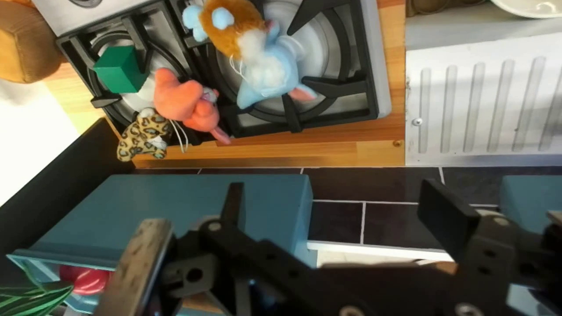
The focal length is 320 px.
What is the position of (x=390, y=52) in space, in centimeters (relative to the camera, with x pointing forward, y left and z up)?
(25.2, -8.6, 8.2)

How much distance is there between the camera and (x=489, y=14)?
26.9cm

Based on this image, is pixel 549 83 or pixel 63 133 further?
pixel 63 133

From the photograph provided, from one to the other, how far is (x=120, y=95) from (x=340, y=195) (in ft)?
0.79

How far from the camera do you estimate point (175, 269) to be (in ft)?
0.36

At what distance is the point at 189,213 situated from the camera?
0.927 ft

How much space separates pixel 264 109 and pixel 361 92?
0.08 m

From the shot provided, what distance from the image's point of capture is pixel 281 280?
8.1 centimetres

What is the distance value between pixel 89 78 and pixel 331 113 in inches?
9.68

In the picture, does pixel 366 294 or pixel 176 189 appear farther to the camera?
pixel 176 189

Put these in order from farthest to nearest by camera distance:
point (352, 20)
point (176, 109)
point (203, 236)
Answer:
1. point (176, 109)
2. point (352, 20)
3. point (203, 236)

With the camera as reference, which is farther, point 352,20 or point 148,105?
point 148,105

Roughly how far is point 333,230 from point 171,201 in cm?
15.5

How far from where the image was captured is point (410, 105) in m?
0.28

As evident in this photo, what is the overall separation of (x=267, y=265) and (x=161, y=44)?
253 millimetres

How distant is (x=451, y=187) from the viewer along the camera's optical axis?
28.9 centimetres

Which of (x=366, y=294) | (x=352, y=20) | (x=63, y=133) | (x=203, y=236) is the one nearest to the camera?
(x=366, y=294)

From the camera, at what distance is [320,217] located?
0.29m

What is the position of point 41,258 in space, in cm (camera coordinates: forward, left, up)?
(27.6, 20.5, -8.6)

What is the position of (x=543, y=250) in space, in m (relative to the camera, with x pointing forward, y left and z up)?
(0.110, -0.090, -0.031)

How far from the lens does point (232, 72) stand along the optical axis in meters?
0.27

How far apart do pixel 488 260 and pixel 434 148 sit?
0.734 ft

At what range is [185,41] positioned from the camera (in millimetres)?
266
